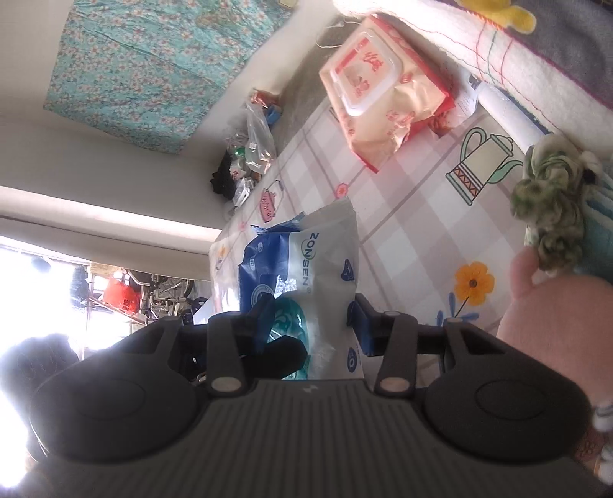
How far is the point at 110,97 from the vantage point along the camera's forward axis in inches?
50.14

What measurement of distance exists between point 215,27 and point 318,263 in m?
1.61

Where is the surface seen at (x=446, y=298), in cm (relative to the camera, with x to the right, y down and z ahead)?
(12.8, 6.1, 24.3)

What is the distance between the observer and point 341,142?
398 millimetres

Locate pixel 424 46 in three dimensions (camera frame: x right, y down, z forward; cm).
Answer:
(12.0, -19.8, 23.7)

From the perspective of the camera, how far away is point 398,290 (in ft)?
0.95

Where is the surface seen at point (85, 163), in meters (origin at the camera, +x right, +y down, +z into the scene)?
(-1.378, -0.436, 1.320)

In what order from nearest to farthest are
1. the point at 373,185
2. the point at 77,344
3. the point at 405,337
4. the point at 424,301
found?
the point at 405,337 < the point at 424,301 < the point at 373,185 < the point at 77,344

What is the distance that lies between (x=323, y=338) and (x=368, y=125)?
0.752 ft

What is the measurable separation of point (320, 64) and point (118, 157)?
1.36m

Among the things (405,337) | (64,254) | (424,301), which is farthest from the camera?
(64,254)

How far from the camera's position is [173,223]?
1537 mm

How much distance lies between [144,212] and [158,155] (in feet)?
1.62

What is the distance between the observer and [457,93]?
209mm

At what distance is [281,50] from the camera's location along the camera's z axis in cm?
139.8

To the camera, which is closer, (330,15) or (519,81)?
(519,81)

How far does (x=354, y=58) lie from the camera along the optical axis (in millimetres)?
291

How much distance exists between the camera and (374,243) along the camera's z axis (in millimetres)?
327

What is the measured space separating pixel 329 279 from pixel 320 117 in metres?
0.38

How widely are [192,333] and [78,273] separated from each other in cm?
257.9

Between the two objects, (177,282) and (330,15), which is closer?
(330,15)

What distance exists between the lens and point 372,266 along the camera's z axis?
0.33 meters
